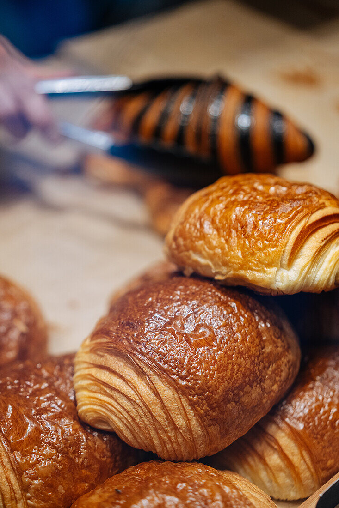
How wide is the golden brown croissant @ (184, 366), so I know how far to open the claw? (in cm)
7.8 cm

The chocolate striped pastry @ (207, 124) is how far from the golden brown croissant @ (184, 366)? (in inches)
9.2 in

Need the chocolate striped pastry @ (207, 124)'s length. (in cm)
14.4 cm

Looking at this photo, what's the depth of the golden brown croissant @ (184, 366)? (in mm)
282 mm

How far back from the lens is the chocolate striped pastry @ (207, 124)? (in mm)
469 mm

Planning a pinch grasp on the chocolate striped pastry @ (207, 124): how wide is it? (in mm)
58 mm

